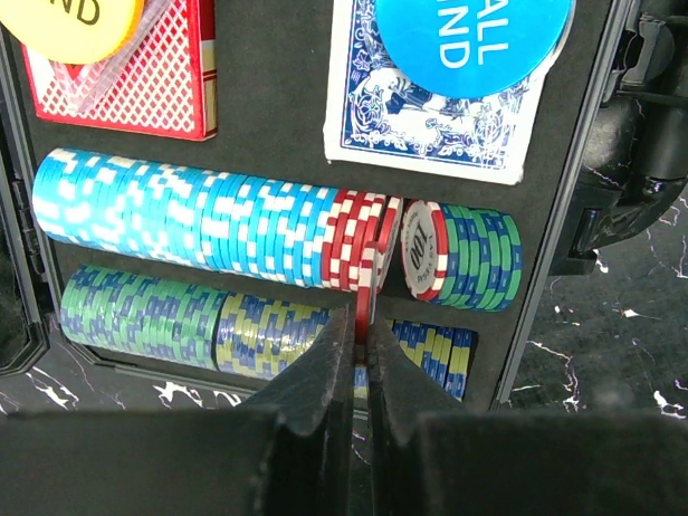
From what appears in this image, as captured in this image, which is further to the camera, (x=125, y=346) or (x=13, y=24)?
(x=125, y=346)

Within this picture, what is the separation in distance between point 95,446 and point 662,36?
19.3 centimetres

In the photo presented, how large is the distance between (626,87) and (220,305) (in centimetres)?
17.3

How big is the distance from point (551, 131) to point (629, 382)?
0.543 ft

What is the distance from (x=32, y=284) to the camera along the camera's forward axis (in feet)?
0.717

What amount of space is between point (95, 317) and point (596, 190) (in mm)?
200

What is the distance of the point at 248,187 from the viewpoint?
174mm

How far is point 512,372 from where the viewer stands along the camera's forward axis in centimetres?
19.3

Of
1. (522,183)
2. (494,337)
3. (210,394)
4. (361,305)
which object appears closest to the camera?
(361,305)

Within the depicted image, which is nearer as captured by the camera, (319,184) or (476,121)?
(476,121)

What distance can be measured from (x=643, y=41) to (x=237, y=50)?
12.5 centimetres

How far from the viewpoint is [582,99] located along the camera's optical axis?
0.477 feet

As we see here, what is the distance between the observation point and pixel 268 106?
0.543 feet

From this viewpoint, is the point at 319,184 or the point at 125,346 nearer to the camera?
the point at 319,184

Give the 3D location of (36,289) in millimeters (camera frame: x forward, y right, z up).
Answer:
(221, -137, -14)

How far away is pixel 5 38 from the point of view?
174mm

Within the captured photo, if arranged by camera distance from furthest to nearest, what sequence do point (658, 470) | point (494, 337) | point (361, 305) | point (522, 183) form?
point (494, 337), point (522, 183), point (361, 305), point (658, 470)

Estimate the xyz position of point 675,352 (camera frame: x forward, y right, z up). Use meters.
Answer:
(0.233, 0.167, -0.048)

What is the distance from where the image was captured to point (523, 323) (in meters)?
0.183

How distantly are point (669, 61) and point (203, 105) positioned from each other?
0.161m

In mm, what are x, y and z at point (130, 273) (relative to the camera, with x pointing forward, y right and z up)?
(211, -91, -6)

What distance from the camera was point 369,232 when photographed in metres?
0.165

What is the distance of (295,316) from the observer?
195mm
